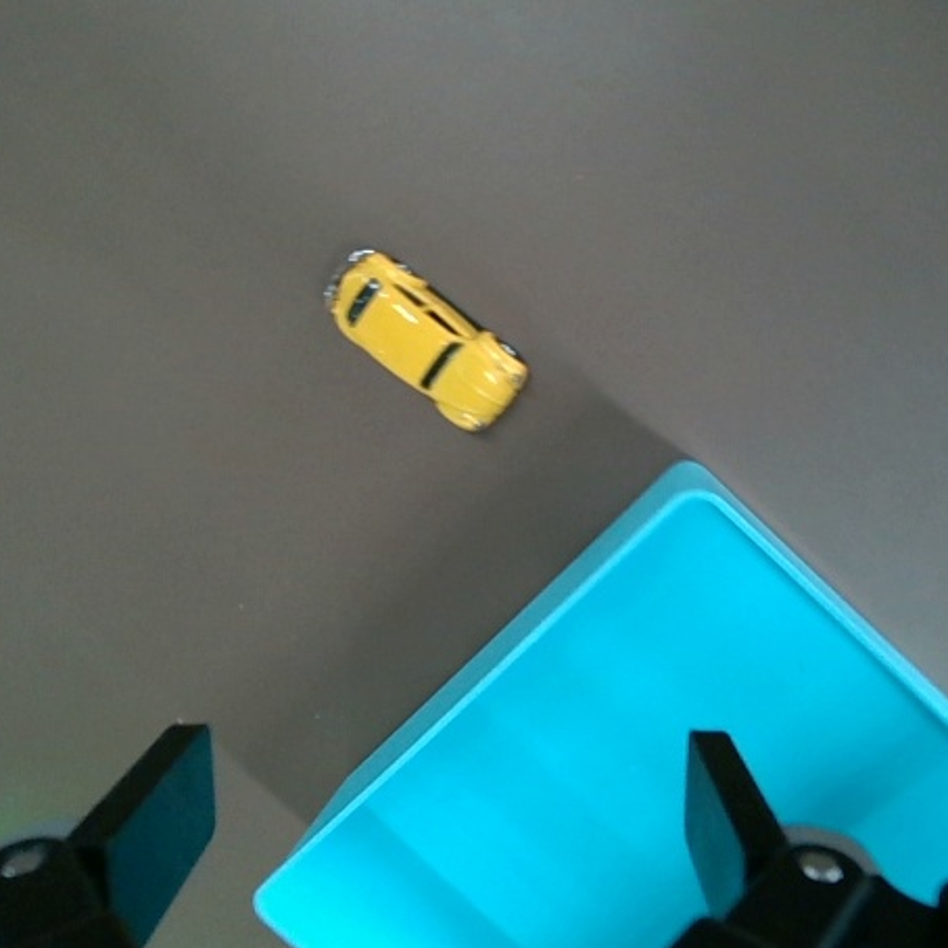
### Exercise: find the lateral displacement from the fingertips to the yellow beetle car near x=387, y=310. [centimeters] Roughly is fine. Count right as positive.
-5

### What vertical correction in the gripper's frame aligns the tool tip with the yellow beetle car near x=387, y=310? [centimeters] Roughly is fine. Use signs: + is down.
-10

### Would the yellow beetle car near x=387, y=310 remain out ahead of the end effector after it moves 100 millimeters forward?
yes

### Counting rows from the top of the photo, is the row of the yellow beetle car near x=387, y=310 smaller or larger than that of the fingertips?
smaller

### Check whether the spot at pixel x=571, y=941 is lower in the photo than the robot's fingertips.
yes

